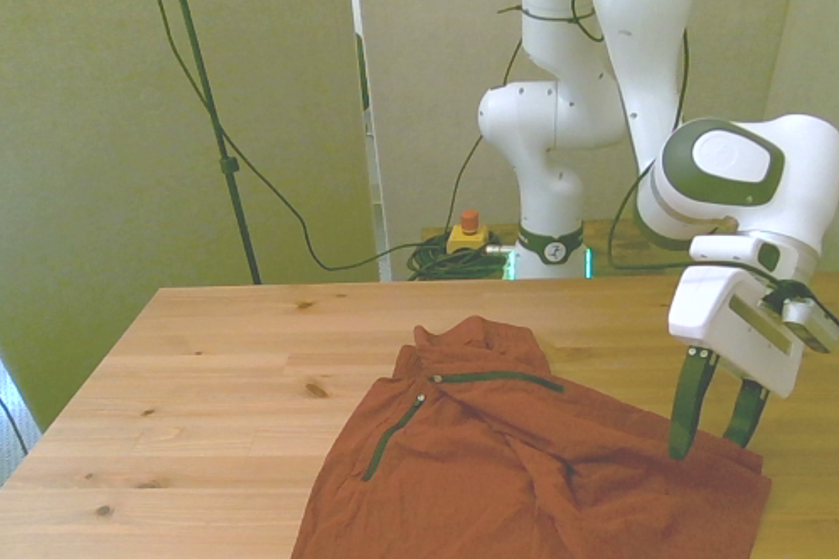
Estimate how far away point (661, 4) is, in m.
0.674
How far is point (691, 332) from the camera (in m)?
0.569
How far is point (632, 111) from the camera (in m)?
0.758
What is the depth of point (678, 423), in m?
0.596
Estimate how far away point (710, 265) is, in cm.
58.2
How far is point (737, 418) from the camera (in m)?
0.653
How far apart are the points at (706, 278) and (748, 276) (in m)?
0.039
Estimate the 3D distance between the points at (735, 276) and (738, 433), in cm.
17.0
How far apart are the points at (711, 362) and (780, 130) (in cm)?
23.6
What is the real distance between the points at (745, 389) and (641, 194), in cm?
23.1
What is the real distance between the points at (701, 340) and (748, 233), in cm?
12.1
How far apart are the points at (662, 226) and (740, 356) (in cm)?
17.0
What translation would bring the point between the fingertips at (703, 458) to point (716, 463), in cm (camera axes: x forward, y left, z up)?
3.0, -2.5, -1.1
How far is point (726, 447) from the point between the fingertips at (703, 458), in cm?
4.5
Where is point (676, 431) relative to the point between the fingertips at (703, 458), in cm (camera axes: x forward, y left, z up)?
-2.5, 3.4, 2.9
